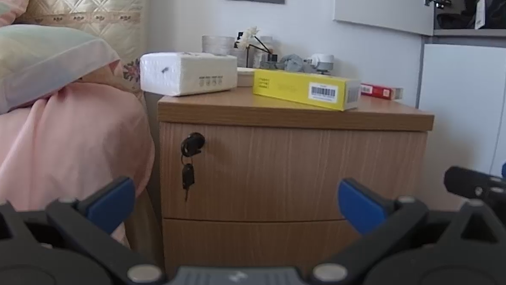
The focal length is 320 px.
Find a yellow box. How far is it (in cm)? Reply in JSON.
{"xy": [314, 89], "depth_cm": 42.3}
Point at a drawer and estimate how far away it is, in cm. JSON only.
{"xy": [253, 174], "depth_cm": 41.8}
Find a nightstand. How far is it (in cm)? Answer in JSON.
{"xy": [272, 162], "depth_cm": 41.7}
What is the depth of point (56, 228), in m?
0.075
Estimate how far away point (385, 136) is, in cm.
41.9
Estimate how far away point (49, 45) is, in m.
0.404
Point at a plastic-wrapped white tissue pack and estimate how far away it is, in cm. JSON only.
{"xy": [172, 74], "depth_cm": 42.4}
